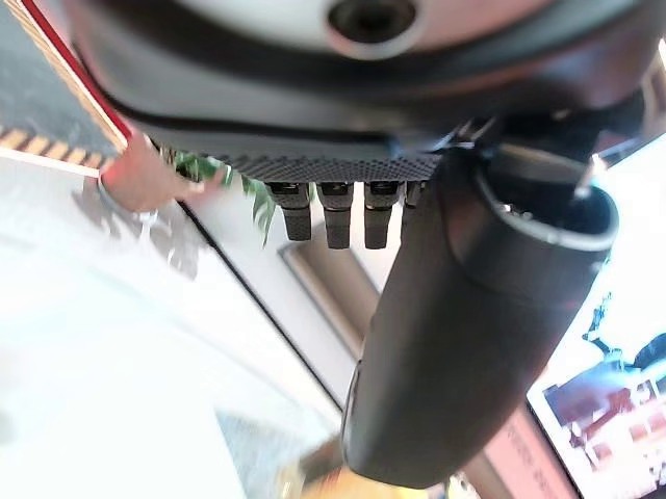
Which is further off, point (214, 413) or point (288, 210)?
The more distant is point (214, 413).
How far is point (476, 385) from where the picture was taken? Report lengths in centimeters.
The camera is 6.7 centimetres from point (476, 385).
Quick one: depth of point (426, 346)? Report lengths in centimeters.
Roughly 6.5 centimetres.
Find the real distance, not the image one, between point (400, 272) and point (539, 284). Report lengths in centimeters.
About 2.7 centimetres apart.
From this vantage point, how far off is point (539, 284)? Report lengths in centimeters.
Looks like 5.2 centimetres.
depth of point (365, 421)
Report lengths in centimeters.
The camera is 8.6 centimetres from point (365, 421).
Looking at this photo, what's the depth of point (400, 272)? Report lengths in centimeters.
7.1 centimetres from the camera.
